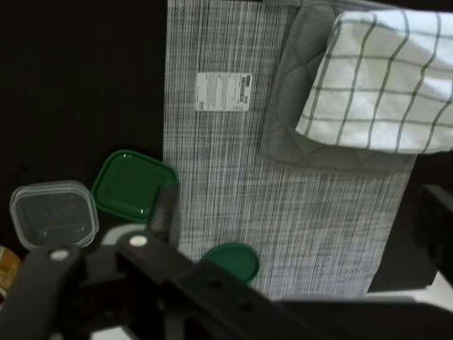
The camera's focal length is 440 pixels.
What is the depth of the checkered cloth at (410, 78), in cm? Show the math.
Physical size ≈ 16.1 cm
Edge pixels: (401, 153), (419, 11)
Size in the image = √((419 − 401)² + (153 − 11)²) = 143 px
Distance = focal length × physical size ÷ size in the image = 440 × 16.1 ÷ 143 = 49.5 cm
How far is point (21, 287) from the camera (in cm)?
9.6
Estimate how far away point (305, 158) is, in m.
0.533
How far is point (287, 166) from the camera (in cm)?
54.2
